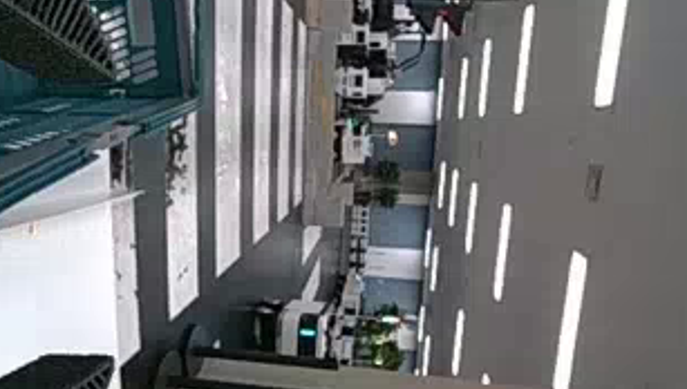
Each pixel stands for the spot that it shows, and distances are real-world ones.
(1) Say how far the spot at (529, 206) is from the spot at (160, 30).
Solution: Around 217.7 in.
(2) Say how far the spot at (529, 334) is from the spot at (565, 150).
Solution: Around 74.4 in.
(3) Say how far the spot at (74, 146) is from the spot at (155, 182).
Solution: Around 83.4 in.
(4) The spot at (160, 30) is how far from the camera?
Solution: Around 16.4 in.
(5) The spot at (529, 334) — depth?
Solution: Around 200.3 in.
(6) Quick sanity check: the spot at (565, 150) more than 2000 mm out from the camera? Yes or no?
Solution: Yes.
